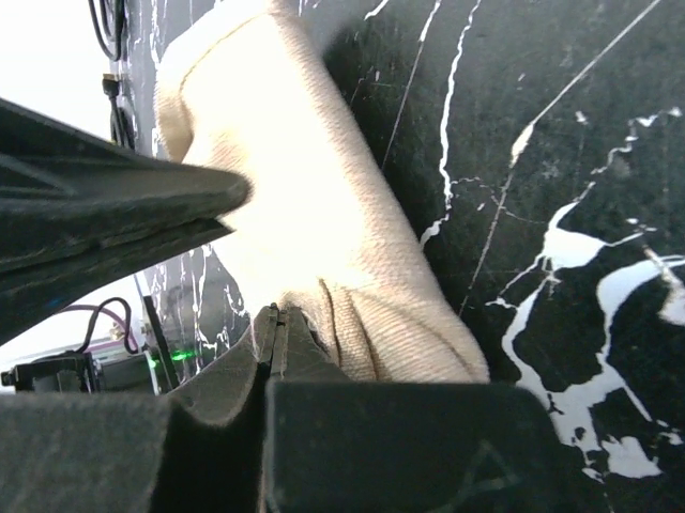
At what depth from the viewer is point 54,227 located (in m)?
0.088

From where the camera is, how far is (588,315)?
0.254 ft

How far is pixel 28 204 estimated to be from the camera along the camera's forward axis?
0.280 ft

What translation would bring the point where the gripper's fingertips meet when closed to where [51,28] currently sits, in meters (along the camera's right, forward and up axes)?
(-0.293, 0.325, 0.266)

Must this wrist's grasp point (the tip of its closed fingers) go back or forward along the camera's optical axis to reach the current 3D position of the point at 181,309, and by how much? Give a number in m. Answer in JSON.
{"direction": "forward", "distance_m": 0.211}

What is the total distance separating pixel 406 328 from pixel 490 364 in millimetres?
18

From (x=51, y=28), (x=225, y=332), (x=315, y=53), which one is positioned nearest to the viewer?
(x=315, y=53)

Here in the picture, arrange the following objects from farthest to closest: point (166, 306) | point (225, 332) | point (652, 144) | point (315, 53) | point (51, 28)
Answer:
point (51, 28), point (166, 306), point (225, 332), point (315, 53), point (652, 144)

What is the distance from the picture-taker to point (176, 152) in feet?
0.464

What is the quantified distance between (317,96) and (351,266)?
0.040 meters

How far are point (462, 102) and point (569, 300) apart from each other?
0.137ft

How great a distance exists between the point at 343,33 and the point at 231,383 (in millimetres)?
93

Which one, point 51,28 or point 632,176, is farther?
point 51,28

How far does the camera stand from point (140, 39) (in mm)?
336

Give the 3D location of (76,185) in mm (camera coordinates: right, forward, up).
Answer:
(-61, 101, 16)

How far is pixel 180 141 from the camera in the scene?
139 millimetres

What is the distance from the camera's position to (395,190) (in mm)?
114

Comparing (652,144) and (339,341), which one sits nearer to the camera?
(652,144)

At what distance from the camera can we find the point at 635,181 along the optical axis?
0.225ft

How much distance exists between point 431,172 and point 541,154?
2.6 centimetres

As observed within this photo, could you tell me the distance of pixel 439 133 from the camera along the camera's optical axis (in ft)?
0.323

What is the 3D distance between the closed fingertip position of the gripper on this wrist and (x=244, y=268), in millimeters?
19

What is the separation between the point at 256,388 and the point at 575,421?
55 millimetres

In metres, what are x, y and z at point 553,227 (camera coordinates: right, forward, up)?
(0.035, 0.080, 0.005)

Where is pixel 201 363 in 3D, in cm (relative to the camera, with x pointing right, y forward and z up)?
(-10.2, 32.8, -7.8)

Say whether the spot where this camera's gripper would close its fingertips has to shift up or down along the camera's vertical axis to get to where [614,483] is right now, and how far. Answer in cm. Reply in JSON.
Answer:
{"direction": "down", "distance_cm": 1.8}
